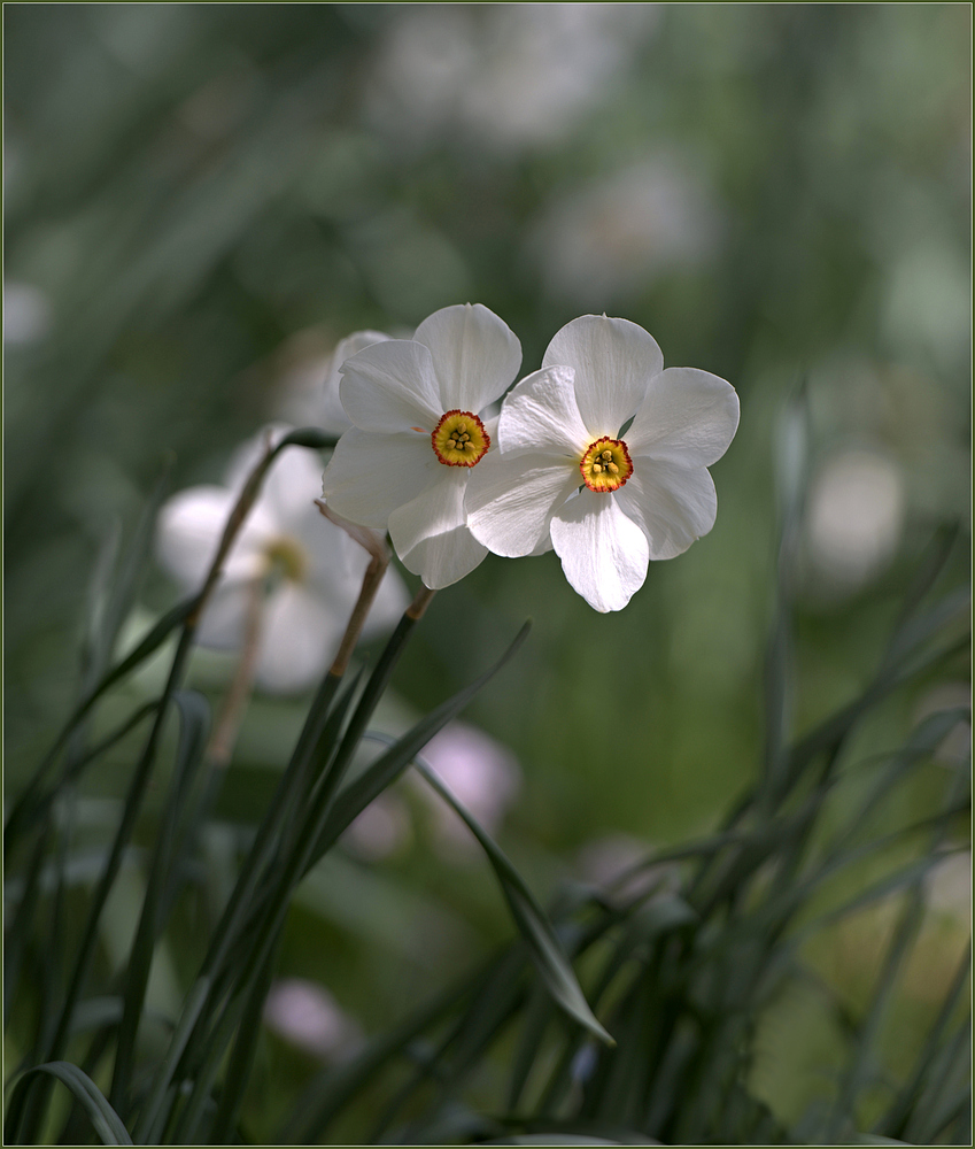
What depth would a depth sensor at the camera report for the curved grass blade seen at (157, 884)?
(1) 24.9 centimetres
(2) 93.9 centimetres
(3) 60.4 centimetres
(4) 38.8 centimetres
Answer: 1
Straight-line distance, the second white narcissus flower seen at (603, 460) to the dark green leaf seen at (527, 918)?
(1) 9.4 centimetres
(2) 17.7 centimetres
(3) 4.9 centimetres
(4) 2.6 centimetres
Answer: 1
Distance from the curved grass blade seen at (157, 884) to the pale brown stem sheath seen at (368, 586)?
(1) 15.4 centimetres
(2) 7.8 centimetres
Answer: 2
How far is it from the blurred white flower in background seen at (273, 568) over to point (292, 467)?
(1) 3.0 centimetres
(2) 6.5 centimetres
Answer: 1
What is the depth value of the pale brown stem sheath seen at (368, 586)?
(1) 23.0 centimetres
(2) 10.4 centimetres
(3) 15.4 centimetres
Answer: 1
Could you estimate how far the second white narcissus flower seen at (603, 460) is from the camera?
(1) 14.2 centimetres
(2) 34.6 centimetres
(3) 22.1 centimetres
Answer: 3
